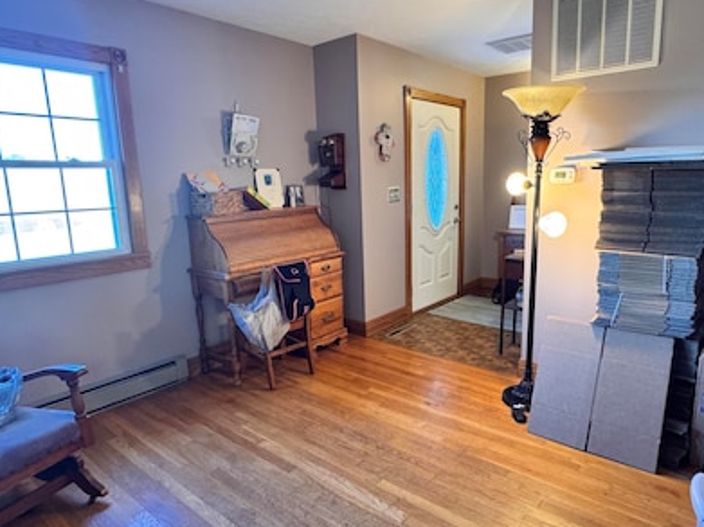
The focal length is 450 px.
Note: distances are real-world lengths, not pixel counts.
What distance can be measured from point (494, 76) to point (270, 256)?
3.40 m

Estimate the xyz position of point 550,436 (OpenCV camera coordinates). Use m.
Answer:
(1.07, 0.92, 2.33)

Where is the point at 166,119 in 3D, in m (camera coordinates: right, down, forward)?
(-1.21, -0.96, 3.13)

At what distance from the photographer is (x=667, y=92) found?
225 centimetres

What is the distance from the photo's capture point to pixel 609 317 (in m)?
2.28

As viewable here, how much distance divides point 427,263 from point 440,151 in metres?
1.16

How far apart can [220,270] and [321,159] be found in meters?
1.40

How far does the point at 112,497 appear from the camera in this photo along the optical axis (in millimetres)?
2147

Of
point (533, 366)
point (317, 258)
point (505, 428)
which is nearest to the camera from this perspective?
point (505, 428)

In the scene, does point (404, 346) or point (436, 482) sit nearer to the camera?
point (436, 482)

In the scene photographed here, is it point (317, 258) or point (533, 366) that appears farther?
point (317, 258)

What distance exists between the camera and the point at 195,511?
202 cm

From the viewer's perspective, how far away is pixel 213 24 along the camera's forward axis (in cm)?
326

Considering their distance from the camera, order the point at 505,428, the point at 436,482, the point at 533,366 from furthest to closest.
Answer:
the point at 533,366 → the point at 505,428 → the point at 436,482

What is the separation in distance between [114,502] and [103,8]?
2691mm

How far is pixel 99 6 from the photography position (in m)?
2.80

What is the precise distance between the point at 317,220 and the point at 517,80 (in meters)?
2.82

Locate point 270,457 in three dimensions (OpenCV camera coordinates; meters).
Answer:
(-0.40, 0.99, 2.36)

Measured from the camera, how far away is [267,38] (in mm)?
3570

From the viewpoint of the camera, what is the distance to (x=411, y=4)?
9.60ft

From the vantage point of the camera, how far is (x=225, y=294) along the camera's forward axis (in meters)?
3.12

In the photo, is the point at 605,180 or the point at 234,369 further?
the point at 234,369

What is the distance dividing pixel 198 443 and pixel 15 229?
1568 millimetres
